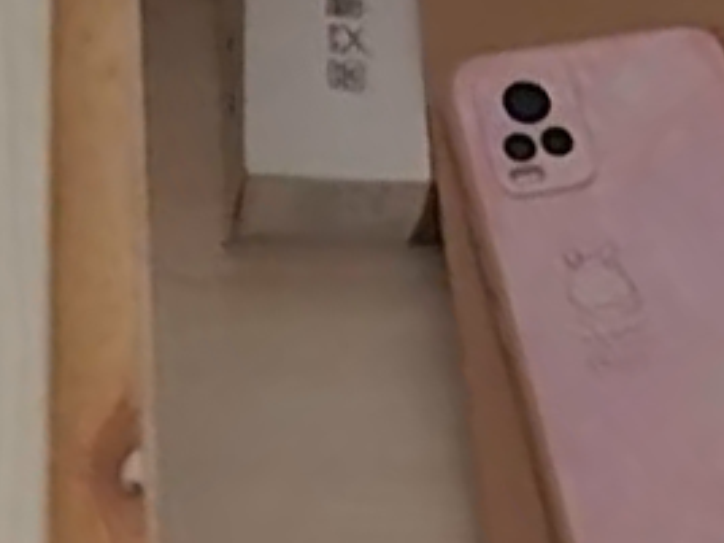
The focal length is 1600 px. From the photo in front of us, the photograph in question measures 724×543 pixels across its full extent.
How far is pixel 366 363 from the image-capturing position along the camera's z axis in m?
0.413

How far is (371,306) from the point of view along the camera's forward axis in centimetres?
42.6

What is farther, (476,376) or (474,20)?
(474,20)

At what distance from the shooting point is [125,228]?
0.268 metres

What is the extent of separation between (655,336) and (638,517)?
44 mm

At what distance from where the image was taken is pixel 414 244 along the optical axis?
1.437 feet

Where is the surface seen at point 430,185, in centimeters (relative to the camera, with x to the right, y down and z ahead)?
(1.7, -2.2, 40.9)

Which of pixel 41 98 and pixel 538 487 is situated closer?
pixel 41 98

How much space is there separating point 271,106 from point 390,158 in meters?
0.035

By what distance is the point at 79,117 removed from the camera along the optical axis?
27.4 centimetres

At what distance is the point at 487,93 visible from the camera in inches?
15.80

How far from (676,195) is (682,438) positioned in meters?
0.061

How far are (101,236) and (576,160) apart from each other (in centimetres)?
16.6

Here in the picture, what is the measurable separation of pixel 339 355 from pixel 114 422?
6.79 inches

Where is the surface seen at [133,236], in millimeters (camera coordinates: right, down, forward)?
(-38, -6, 268)

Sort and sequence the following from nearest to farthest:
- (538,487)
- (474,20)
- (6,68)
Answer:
1. (6,68)
2. (538,487)
3. (474,20)

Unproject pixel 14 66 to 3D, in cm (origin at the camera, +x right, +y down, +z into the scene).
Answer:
(-5.9, -3.5, 26.9)

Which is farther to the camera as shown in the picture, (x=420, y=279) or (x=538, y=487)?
(x=420, y=279)

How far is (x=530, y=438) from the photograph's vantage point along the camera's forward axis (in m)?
0.374

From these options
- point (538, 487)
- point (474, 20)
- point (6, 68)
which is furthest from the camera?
point (474, 20)

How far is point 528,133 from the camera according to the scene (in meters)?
0.399

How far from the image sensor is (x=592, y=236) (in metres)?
0.390

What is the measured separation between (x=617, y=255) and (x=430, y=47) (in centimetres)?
7.8
